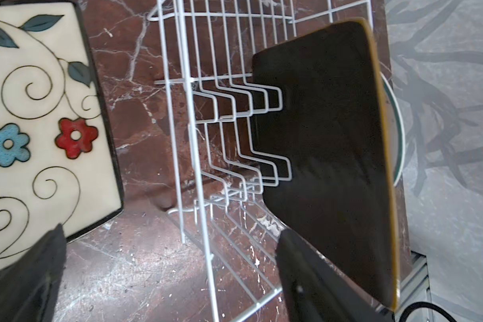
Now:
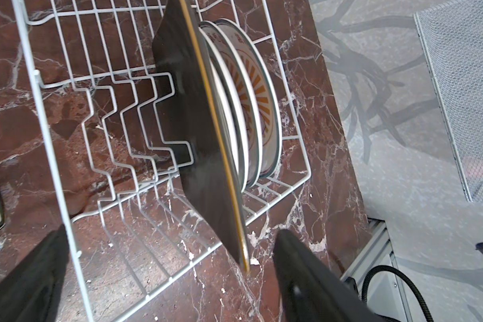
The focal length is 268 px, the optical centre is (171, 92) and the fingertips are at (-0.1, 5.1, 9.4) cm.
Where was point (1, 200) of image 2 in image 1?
[122, 188]
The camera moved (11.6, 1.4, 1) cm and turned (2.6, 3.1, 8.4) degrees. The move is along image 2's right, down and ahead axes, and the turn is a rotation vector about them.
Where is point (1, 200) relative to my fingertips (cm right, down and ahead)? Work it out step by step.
In image 1: (122, 188)
Lens distortion: small
Without the rotation = (122, 188) rotated by (-2.6, -3.1, -8.4) degrees = (122, 210)
Disparity in x = 122 − 1 = 121 px
Pixels from centre = 122 − 171 = -49 px
Depth = (focal length × move right − pixels from centre × move ahead) ÷ disparity = (268 × 11.6 − (-49) × 1) ÷ 121 = (3108.8 − (-49)) ÷ 121 = 3157.8 ÷ 121 = 26.1 cm
Right of the camera ≈ -16.6 cm
Down from the camera ≈ 9.9 cm
From the fingertips = (right, down, depth) − fingertips = (-16.6, 9.9, 26.1) − (-0.1, 5.1, 9.4) = (-16.5, 4.8, 16.7) cm
Is that point where the fingertips would close? no
